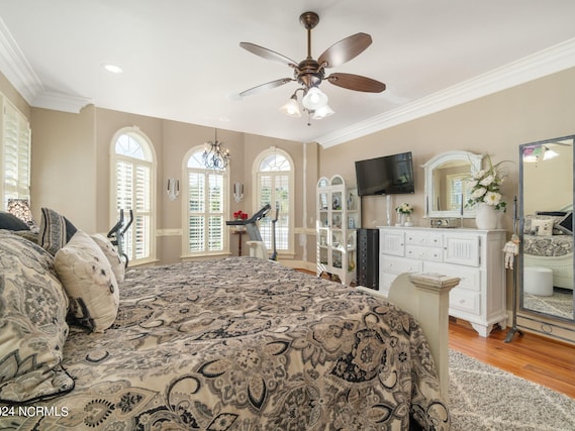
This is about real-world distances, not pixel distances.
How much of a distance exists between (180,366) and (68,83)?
3971 mm

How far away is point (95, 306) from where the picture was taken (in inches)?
46.0

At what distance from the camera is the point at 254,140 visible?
6.32 meters

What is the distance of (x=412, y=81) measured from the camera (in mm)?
3175

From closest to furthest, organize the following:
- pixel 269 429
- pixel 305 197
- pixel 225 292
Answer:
pixel 269 429
pixel 225 292
pixel 305 197

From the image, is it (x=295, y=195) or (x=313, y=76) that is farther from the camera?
(x=295, y=195)

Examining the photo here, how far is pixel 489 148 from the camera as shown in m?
3.10

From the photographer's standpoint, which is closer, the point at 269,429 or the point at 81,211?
the point at 269,429

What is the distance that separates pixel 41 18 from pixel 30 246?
2.27 metres

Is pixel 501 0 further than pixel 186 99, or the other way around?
pixel 186 99

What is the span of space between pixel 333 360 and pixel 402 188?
340cm

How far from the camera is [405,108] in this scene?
3.89 metres

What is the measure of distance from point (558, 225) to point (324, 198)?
3377mm

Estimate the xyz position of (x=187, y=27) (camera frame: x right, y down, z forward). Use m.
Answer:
(-0.83, -1.57, 2.37)

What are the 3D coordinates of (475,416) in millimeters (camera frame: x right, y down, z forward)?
(1153, 1229, 1640)

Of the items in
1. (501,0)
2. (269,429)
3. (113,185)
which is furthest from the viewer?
(113,185)

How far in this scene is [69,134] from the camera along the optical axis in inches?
154

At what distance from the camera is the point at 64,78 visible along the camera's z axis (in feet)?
10.8

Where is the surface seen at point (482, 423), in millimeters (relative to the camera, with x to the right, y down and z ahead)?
(1155, 1229, 1582)

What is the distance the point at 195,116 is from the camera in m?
4.40

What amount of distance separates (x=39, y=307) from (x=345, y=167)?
4906 mm

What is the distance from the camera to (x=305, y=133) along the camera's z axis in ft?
17.5

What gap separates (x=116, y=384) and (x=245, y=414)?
0.38m
